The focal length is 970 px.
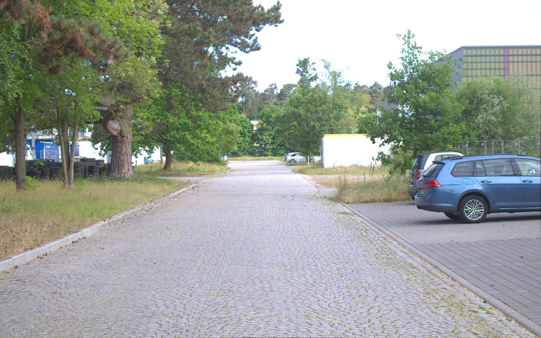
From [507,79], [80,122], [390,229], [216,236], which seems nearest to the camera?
[216,236]

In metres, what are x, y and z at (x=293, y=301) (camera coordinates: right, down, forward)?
(0.26, 1.43, 10.19)

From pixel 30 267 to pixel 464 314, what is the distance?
23.0 feet

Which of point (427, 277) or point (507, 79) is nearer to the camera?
point (427, 277)

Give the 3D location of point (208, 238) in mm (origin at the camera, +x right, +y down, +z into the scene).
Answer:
(-1115, 1339, 17728)

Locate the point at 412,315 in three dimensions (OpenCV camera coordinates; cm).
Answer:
(141, 146, 948)

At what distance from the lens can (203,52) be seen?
1388 inches

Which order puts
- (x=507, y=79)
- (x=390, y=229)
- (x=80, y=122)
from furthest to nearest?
(x=507, y=79), (x=80, y=122), (x=390, y=229)

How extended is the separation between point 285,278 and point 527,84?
6142cm

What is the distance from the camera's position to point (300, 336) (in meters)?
8.26

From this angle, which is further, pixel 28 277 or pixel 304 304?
pixel 28 277

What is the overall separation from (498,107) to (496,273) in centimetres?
5643

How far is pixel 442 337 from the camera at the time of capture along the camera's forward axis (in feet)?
27.5

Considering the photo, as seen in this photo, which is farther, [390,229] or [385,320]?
[390,229]

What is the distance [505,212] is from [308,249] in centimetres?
704

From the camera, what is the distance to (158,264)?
1386cm

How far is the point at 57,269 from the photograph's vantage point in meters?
13.5

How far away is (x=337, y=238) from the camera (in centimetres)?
1831

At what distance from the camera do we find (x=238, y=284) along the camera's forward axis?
37.9 ft

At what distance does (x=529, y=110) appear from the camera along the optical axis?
72.7 m

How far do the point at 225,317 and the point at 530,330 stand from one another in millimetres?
2882

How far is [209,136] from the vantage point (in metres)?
73.2

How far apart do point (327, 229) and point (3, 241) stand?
7.30 m
